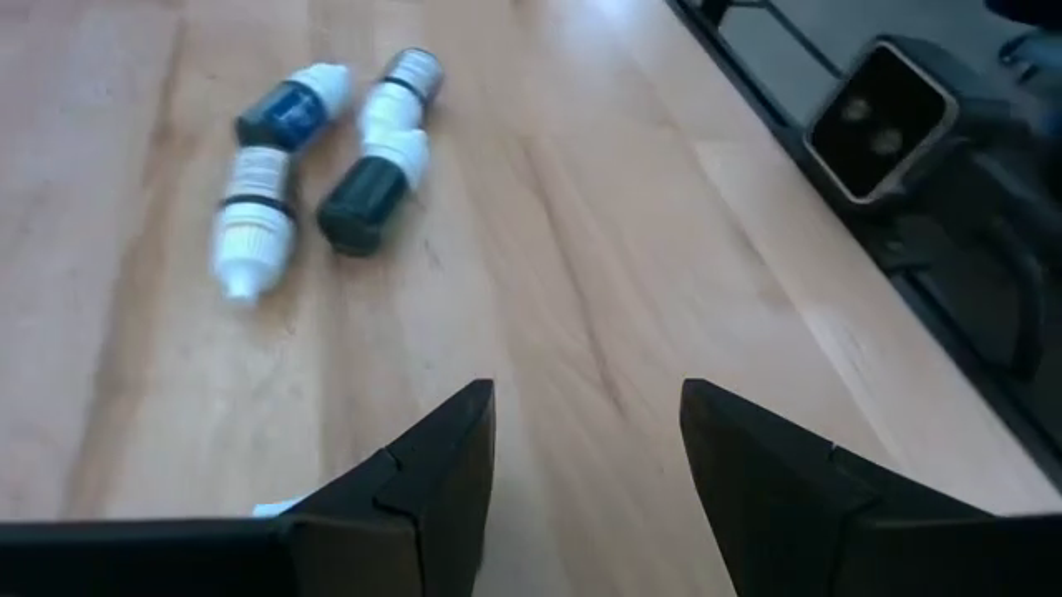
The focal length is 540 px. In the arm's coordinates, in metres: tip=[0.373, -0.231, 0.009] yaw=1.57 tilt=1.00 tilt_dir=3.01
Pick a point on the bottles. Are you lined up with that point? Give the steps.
Bottles: pixel (364, 206)
Going straight down, the gripper lands at: (565, 430)
Offset right in the picture ≈ -0.054 m
Offset up in the picture ≈ 0.051 m
Picture right, in the arm's axes = (cos(yaw), sin(yaw)) = (cos(1.57), sin(1.57)) = (0.001, 1.000)
Picture up, in the arm's axes = (-sin(yaw), cos(yaw)) = (-1.000, 0.001)
Move = offset right × picture right + offset up × picture up = -0.054 × (0.001, 1.000) + 0.051 × (-1.000, 0.001) = (-0.051, -0.054) m
Goal = tip + move = (0.373, -0.231) + (-0.051, -0.054) = (0.322, -0.285) m
Distance to move = √((-0.051)² + (-0.054)²) = 0.074 m
Lined up (within 0.02 m)? 0.074 ≥ 0.02, so no
